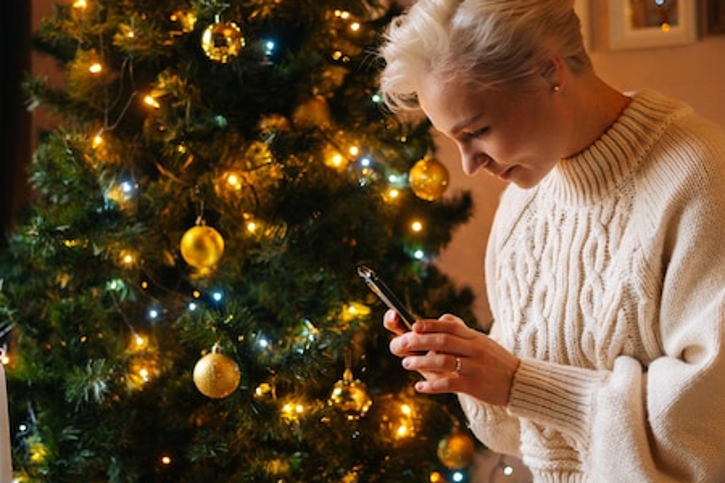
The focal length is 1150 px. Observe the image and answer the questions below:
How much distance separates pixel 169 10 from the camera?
7.10 ft

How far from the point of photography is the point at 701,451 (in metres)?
1.35

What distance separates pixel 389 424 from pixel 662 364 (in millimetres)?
948

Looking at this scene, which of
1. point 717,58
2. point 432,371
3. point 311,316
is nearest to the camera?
point 432,371

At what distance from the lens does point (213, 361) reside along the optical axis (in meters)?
1.90

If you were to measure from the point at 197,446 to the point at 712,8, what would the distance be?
1.48 meters

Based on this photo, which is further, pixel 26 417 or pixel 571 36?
pixel 26 417

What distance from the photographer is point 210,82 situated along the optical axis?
2.12 m

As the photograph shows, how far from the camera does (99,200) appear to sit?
84.5 inches

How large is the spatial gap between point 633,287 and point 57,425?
116 cm

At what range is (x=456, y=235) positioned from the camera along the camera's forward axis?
305 cm

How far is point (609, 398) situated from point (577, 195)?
11.1 inches

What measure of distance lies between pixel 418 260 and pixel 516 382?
34.1 inches

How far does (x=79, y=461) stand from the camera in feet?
6.77

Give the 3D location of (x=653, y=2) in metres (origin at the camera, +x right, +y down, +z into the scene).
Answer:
(0.67, -0.55, 2.66)

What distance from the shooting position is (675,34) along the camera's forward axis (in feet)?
8.59

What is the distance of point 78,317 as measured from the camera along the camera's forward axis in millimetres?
2097

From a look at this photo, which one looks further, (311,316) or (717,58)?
(717,58)

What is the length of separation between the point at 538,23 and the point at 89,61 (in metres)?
1.07

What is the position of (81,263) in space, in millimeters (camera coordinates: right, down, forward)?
(-522, 41, 2144)

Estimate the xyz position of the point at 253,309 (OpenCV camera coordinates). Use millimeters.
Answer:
(-196, 124, 2078)

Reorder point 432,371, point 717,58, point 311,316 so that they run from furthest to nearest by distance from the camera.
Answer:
point 717,58 → point 311,316 → point 432,371

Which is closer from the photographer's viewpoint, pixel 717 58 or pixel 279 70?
pixel 279 70
